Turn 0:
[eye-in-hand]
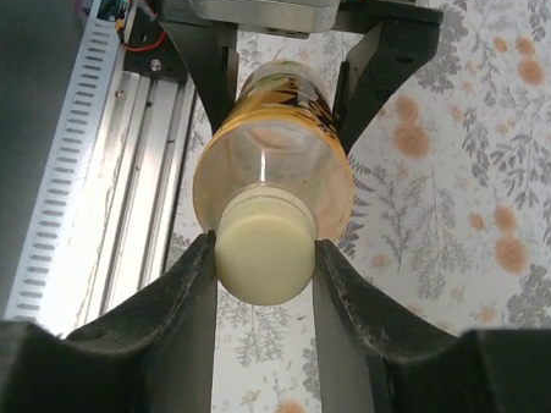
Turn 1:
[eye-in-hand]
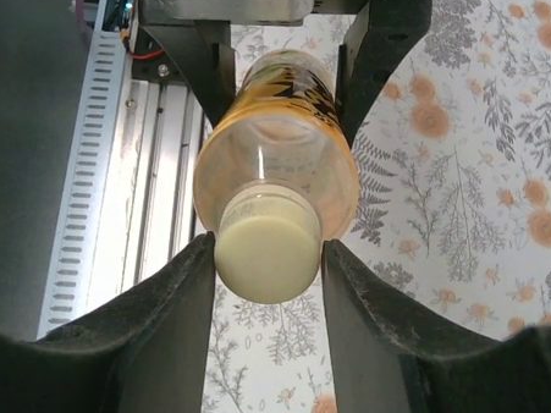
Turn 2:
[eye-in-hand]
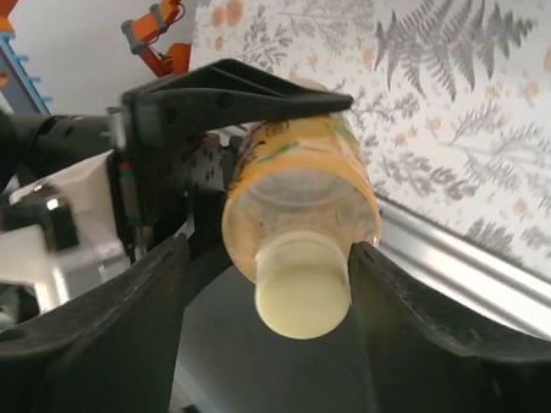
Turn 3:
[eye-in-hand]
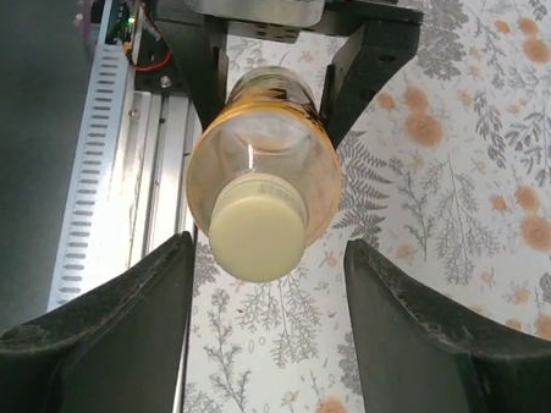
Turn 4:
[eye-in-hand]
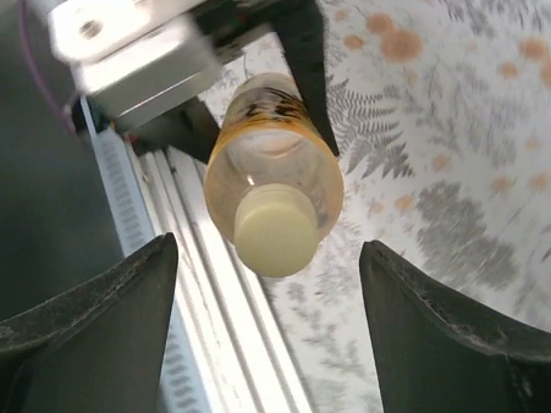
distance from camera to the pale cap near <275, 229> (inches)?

6.6

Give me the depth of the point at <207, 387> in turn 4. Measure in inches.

18.8

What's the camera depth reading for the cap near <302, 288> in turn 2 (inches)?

5.8

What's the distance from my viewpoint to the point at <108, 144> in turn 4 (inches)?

23.4

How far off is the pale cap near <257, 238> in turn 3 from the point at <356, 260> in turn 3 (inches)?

1.2

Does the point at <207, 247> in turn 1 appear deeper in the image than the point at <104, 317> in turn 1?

Yes.

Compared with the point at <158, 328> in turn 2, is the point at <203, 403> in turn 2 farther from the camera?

Yes.

